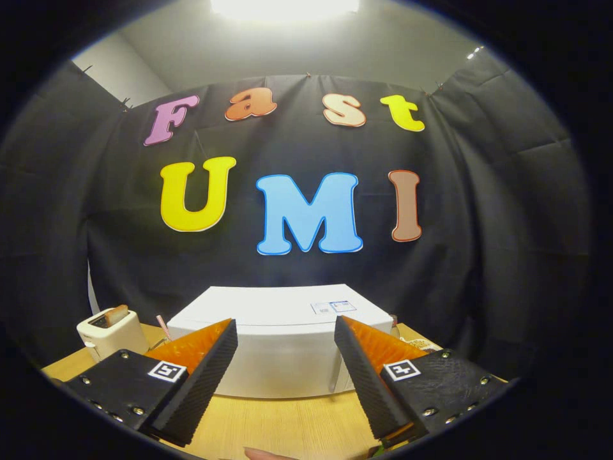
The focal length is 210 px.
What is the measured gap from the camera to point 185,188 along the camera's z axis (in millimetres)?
647

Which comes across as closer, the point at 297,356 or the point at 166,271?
the point at 297,356

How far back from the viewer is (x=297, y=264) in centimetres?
65.5

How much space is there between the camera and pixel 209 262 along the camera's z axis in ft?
2.089

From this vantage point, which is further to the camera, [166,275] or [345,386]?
[166,275]

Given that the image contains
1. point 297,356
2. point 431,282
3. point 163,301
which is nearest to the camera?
point 297,356

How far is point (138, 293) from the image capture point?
23.58 inches

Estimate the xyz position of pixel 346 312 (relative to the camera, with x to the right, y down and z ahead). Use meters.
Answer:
(0.082, 0.185, 0.378)

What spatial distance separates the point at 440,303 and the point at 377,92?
1.152 meters

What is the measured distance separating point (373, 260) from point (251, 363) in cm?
53.3

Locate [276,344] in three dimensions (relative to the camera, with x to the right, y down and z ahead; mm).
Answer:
(-46, 219, 300)

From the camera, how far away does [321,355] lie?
314 millimetres

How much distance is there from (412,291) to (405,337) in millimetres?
206

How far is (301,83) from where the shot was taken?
74.9cm

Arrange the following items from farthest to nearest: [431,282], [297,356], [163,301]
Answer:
1. [431,282]
2. [163,301]
3. [297,356]

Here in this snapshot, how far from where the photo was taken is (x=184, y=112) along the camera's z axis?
0.693m

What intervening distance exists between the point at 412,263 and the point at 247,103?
100.2 centimetres

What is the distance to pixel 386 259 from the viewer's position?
696mm

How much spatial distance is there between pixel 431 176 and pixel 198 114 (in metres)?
1.041

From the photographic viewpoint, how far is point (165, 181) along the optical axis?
64.1 cm

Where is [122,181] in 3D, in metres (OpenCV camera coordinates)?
(-0.774, -0.253, 0.615)

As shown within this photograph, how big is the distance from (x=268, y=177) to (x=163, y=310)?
70.7 cm
